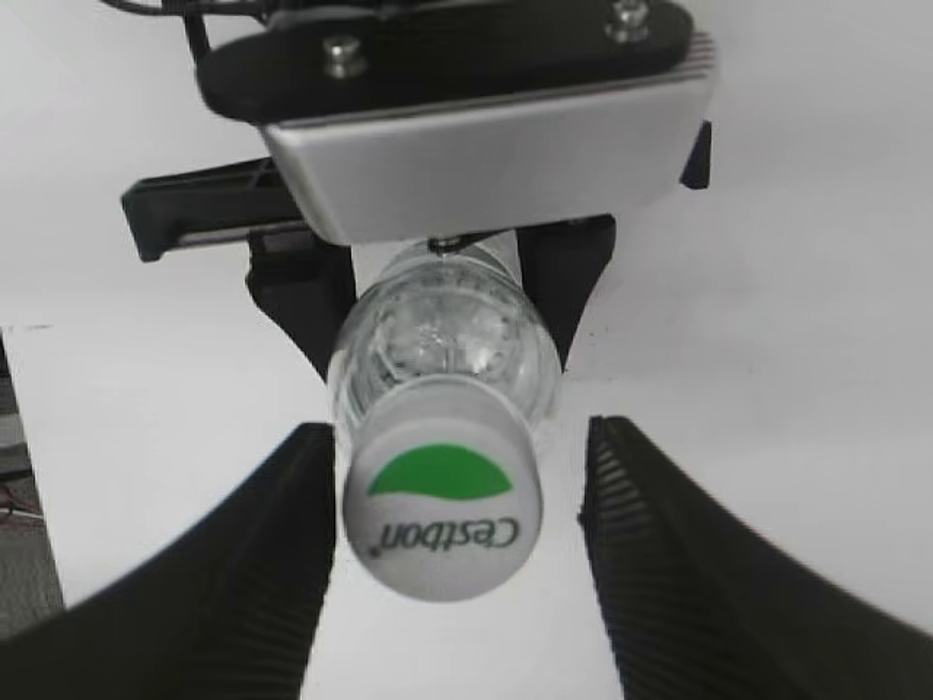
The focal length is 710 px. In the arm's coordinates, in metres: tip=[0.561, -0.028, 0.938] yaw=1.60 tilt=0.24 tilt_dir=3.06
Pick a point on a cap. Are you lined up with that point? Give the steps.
Cap: at (439, 503)
Going straight down, the gripper lands at: (463, 473)
Offset right in the image ≈ -0.005 m
Offset up in the image ≈ 0.000 m
Image right, in the arm's axes = (cos(yaw), sin(yaw)) = (cos(1.60), sin(1.60)) = (-0.029, 1.000)
Image up, in the arm's axes = (-sin(yaw), cos(yaw)) = (-1.000, -0.029)
Move = offset right × image right + offset up × image up = -0.005 × (-0.029, 1.000) + 0.000 × (-1.000, -0.029) = (0.000, -0.005) m
New position = tip + move = (0.561, -0.028) + (0.000, -0.005) = (0.561, -0.033) m
Length of the move = √(0.000² + (-0.005)²) = 0.005 m
Lined up (within 0.02 m)? 0.005 < 0.02, so yes
